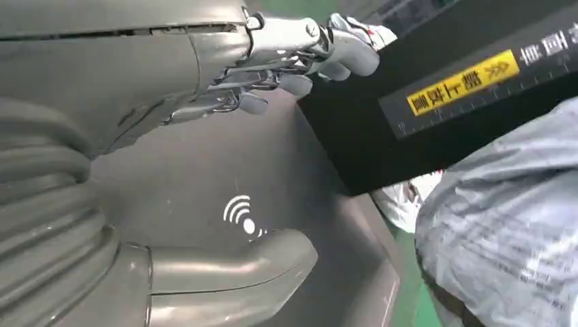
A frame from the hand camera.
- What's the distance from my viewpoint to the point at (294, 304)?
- approx. 24.3 cm
